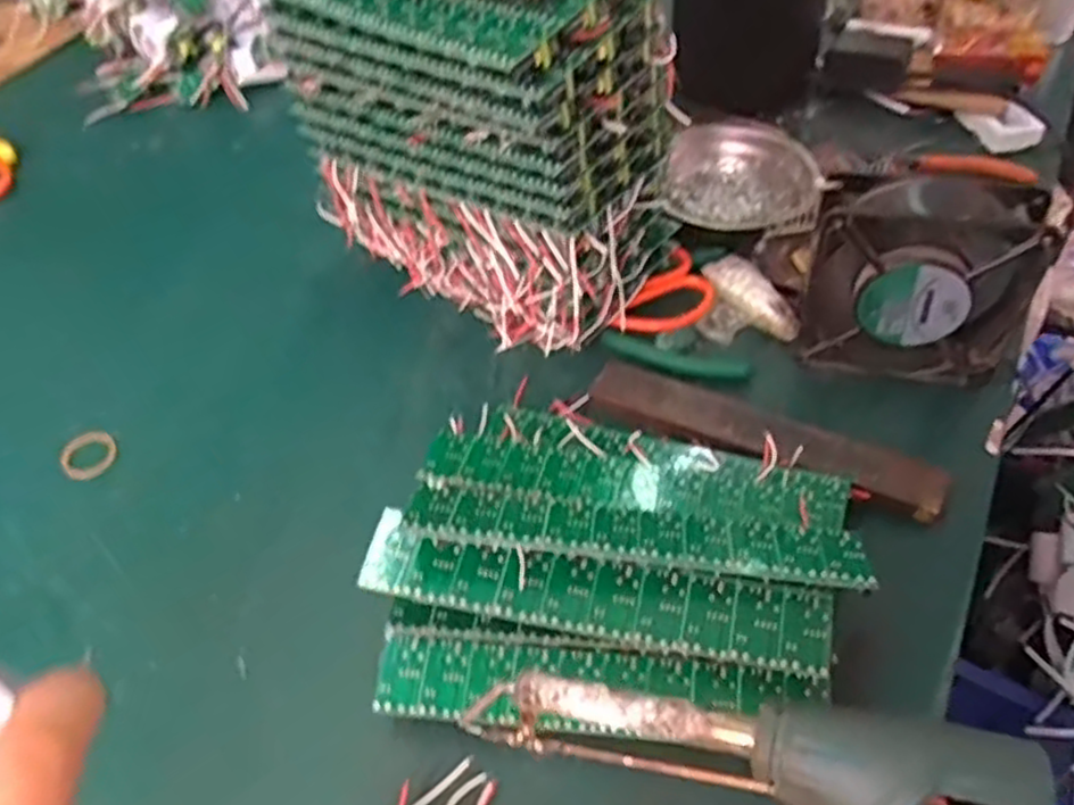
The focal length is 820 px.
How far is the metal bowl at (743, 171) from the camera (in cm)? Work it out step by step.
Endpoints: (666, 178), (824, 178)
True size ~ 11.7 cm
Size in the image = 824 - 666 = 158 px
Distance = focal length * true size / size in the image = 820 * 11.7 / 158 = 60.7 cm
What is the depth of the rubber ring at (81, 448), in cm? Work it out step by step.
Endpoints: (58, 455), (119, 454)
True size ~ 3.5 cm
Size in the image = sqrt((119 - 58)**2 + (455 - 454)**2) = 61 px
Distance = focal length * true size / size in the image = 820 * 3.5 / 61 = 47.0 cm
